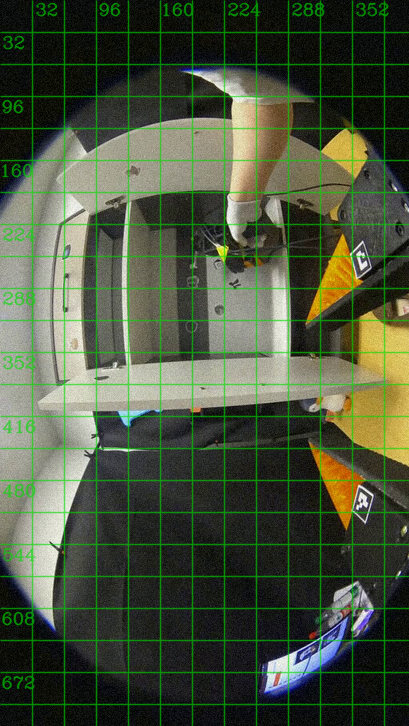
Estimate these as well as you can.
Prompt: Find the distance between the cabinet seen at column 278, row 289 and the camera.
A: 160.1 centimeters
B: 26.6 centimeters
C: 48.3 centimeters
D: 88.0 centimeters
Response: C: 48.3 centimeters

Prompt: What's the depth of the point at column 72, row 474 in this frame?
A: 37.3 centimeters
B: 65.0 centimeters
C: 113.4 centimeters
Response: C: 113.4 centimeters

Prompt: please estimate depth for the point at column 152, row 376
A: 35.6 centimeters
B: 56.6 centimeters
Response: A: 35.6 centimeters

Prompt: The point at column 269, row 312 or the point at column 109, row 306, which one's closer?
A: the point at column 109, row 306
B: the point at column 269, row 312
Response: B: the point at column 269, row 312

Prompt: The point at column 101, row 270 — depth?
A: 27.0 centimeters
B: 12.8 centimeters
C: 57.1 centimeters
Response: C: 57.1 centimeters

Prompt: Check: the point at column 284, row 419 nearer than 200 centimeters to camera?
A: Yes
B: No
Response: A: Yes

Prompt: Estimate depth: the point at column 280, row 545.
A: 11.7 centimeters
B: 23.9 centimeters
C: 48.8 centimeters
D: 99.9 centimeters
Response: C: 48.8 centimeters

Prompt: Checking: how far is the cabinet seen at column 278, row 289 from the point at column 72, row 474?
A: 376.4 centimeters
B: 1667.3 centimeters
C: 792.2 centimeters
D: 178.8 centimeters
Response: D: 178.8 centimeters

